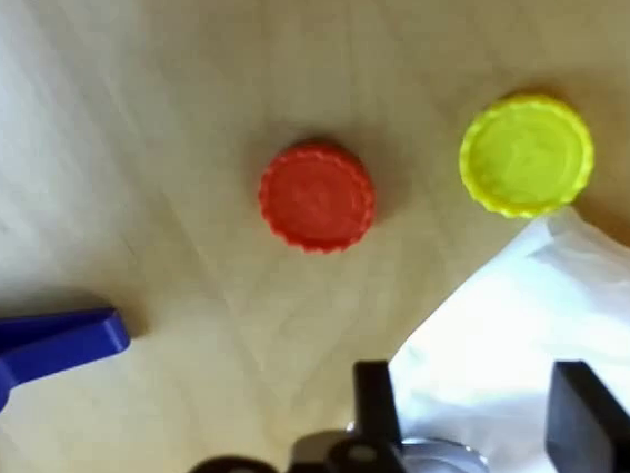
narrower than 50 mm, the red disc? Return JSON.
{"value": true}

